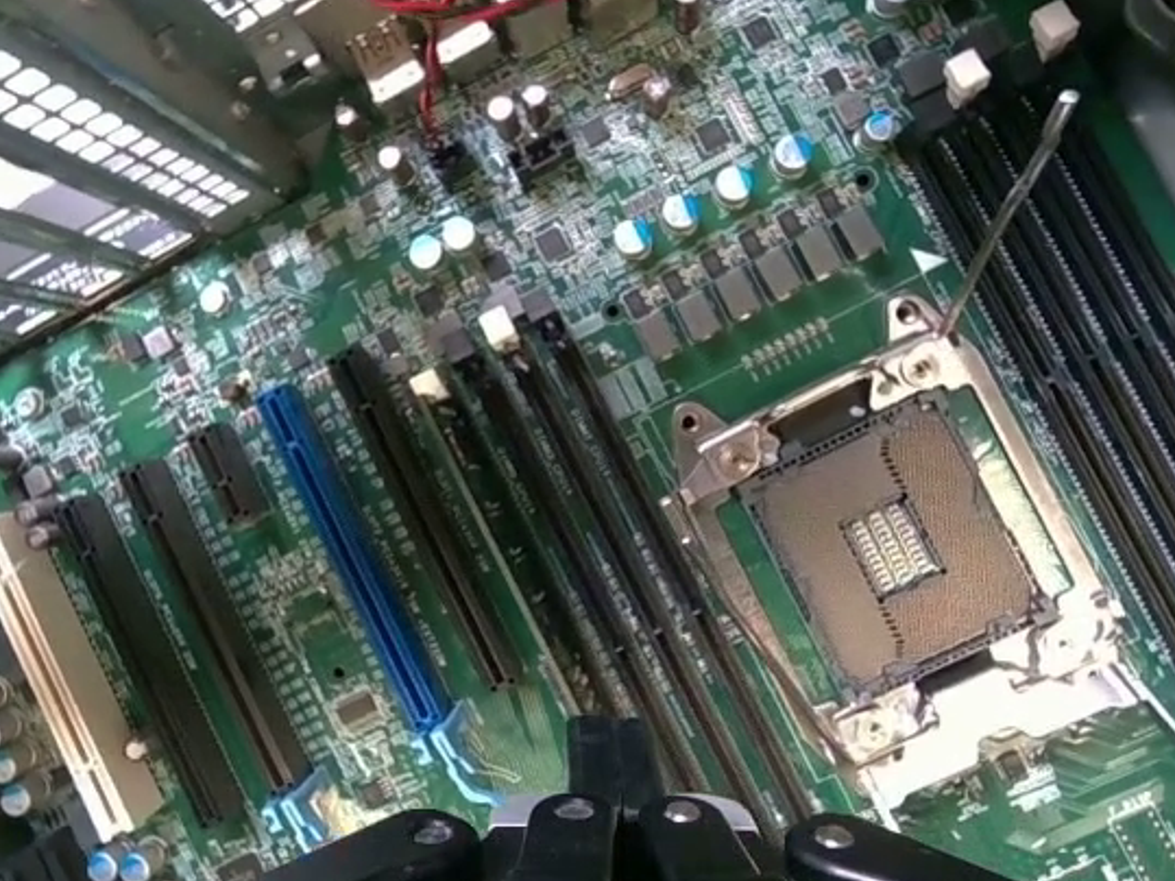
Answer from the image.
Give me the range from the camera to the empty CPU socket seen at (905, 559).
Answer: Roughly 20.2 centimetres.
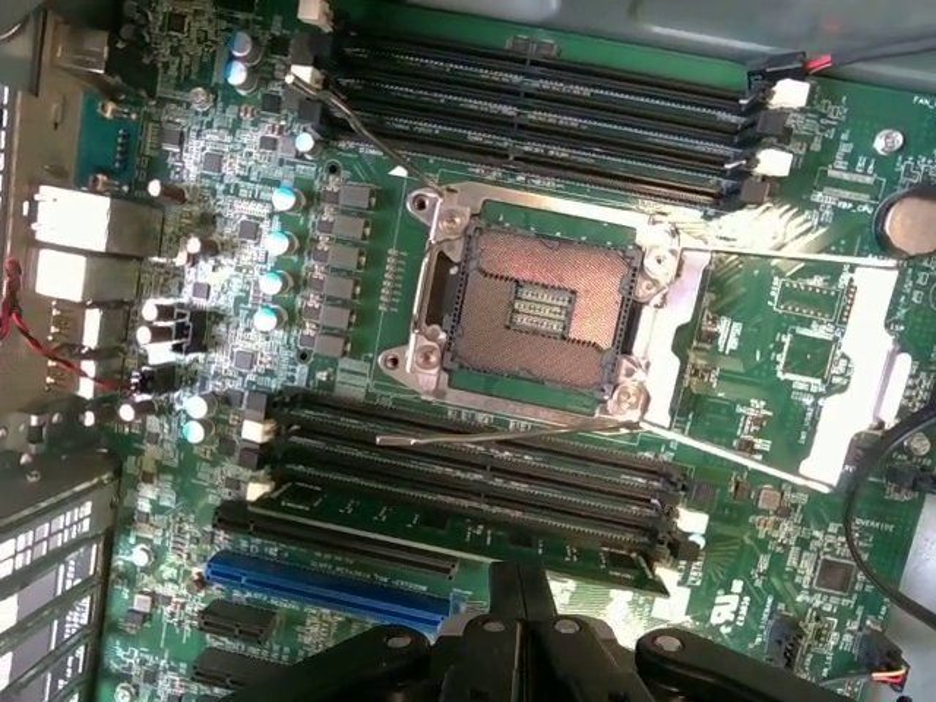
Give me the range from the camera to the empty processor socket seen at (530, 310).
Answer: Roughly 20.0 centimetres.
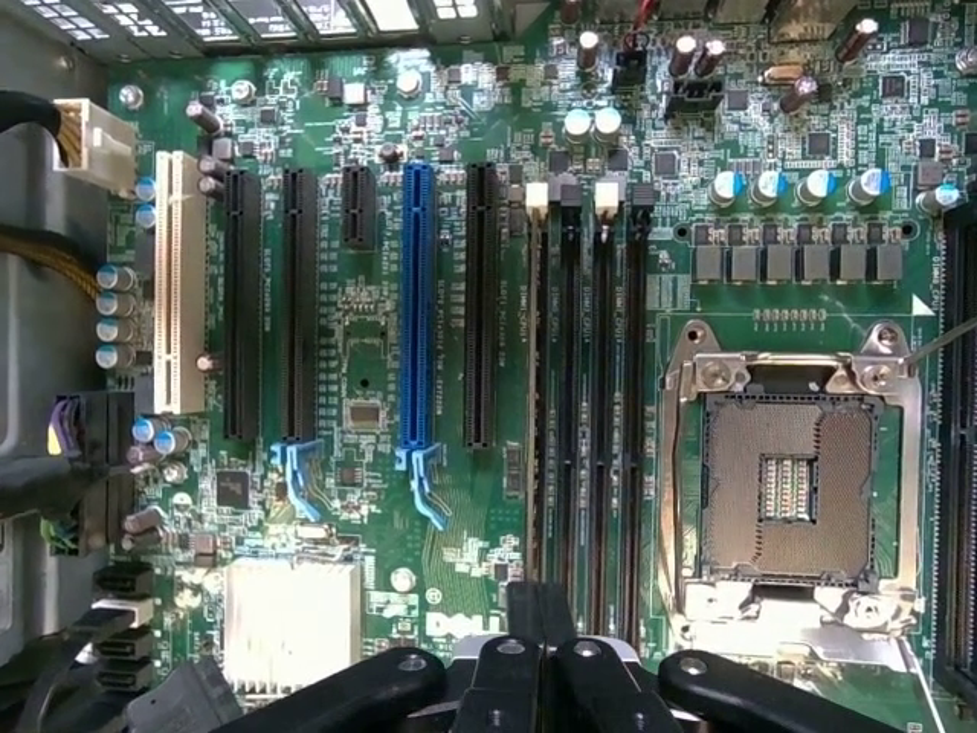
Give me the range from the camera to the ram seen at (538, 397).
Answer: Roughly 19.4 centimetres.
